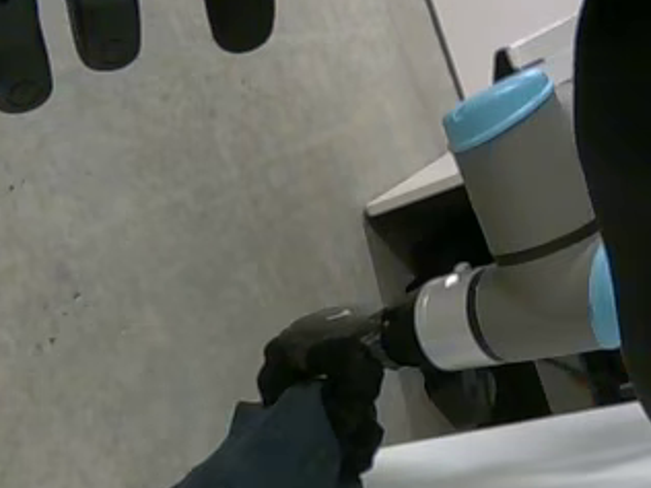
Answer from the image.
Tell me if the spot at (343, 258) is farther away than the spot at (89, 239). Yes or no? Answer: yes
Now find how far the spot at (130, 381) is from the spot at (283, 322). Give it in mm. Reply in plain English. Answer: I get 409 millimetres.
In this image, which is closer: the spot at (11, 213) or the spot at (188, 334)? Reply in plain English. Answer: the spot at (11, 213)
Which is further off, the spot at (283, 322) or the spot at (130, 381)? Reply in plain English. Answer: The spot at (283, 322) is farther.
